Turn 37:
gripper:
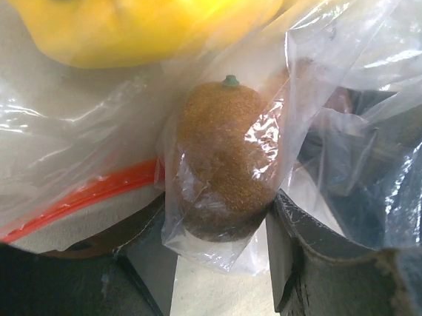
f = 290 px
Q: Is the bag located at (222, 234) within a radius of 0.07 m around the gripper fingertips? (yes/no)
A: Yes.
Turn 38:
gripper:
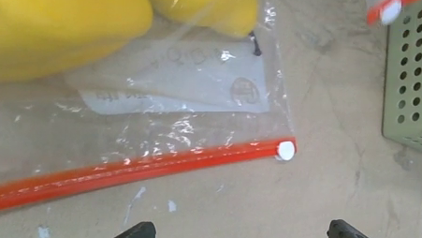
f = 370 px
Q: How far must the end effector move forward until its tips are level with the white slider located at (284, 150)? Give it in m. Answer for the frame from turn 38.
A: 0.115 m.
